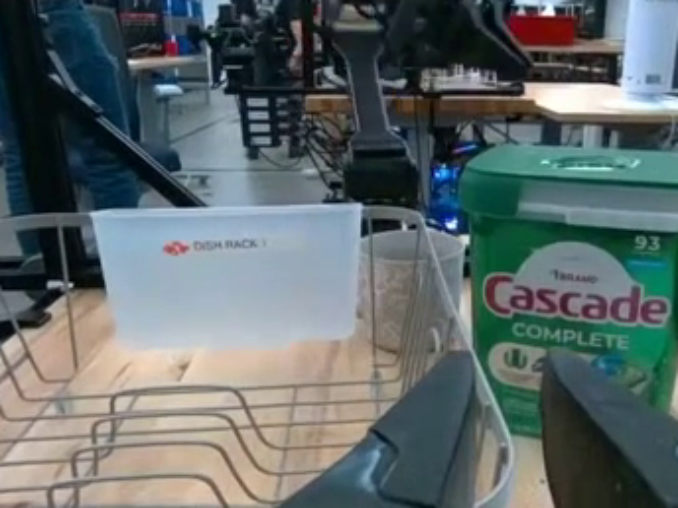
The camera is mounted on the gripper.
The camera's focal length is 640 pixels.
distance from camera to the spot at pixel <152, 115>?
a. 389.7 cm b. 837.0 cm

a

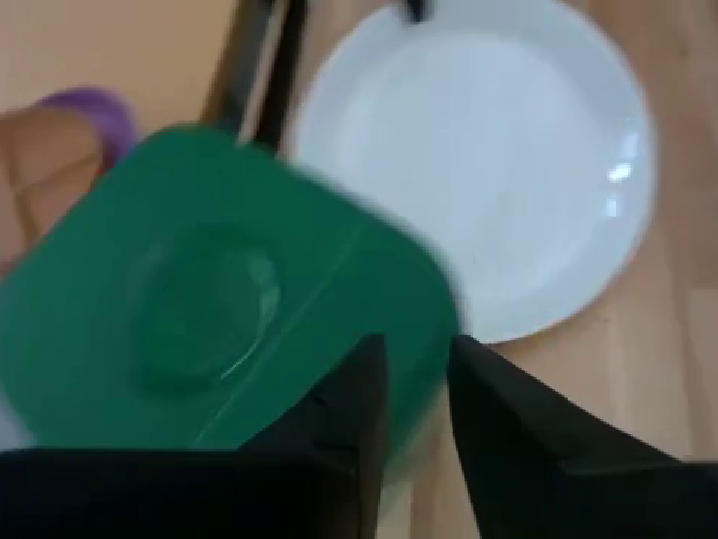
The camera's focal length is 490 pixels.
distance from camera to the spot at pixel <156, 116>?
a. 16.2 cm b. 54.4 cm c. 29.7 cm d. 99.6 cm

b

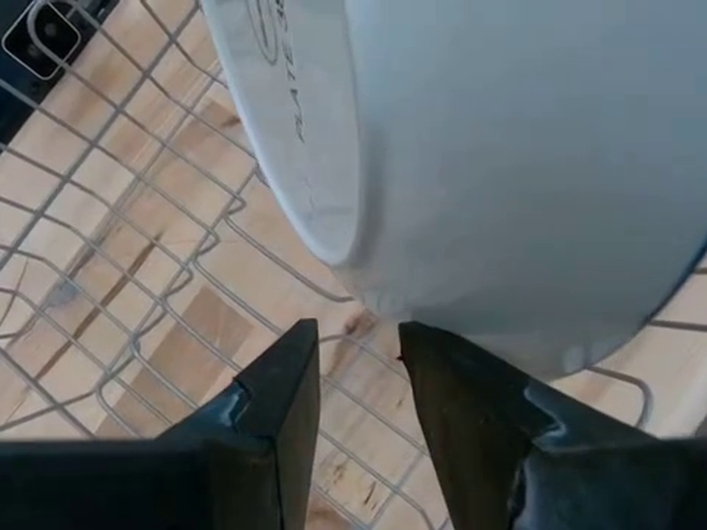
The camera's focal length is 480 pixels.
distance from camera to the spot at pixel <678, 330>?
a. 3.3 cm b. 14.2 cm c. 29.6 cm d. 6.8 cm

c

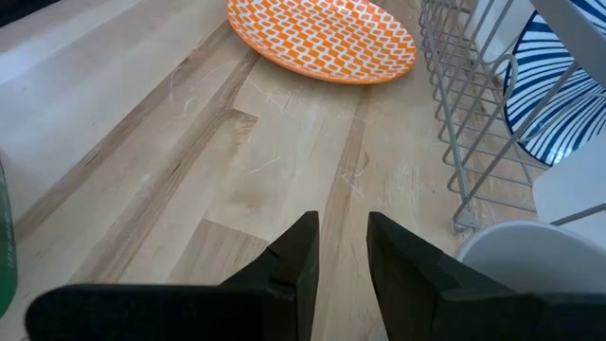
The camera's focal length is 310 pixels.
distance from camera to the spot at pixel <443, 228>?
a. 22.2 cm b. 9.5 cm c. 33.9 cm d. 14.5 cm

a

